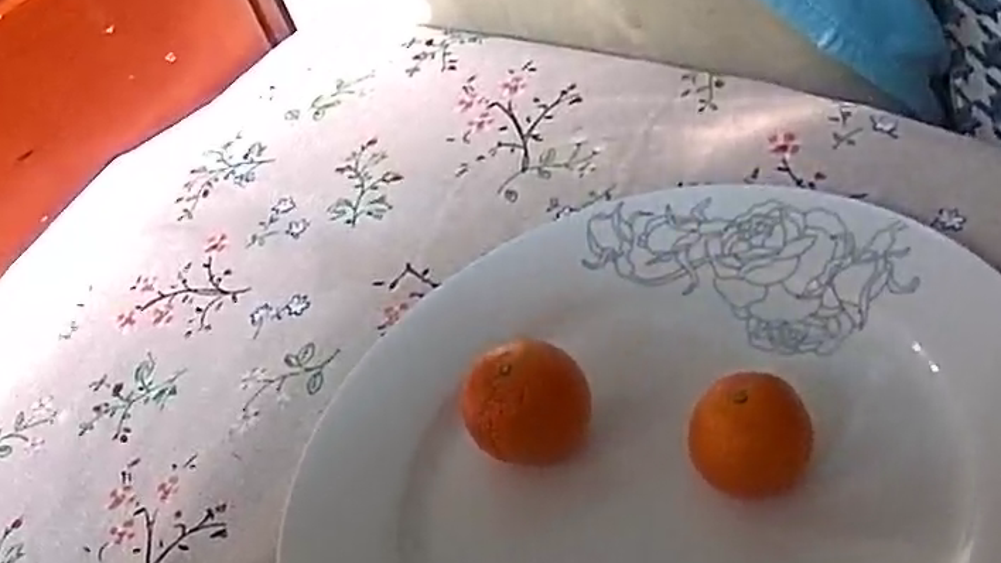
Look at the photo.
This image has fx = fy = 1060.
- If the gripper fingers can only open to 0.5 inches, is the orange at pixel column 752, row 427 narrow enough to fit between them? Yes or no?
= no
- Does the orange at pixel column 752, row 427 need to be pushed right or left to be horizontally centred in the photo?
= left
